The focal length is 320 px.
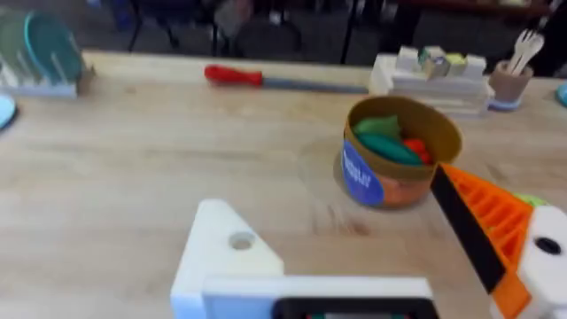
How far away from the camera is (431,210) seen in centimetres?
43.2

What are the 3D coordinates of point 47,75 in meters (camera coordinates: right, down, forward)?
(-0.372, -0.138, 0.513)

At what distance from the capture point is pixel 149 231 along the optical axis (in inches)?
15.11

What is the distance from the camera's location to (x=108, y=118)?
518 mm

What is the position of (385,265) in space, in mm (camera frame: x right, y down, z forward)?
(122, 119, 375)

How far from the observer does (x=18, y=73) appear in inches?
20.24

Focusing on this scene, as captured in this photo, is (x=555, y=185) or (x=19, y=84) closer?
(x=555, y=185)

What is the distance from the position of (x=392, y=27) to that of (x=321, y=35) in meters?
1.229

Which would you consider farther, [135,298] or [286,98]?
[286,98]

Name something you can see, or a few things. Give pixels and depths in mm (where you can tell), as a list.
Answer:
- orange-brown bucket [409, 190]: 381 mm
- bare white holder [225, 260]

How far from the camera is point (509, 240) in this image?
117mm

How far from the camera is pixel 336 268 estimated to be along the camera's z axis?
0.369 metres

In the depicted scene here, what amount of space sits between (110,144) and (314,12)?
9.531 feet

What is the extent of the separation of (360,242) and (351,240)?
11mm

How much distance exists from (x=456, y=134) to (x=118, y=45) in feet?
8.483

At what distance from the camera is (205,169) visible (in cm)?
45.6

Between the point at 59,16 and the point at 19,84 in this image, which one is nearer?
the point at 19,84

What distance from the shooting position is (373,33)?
2748 millimetres
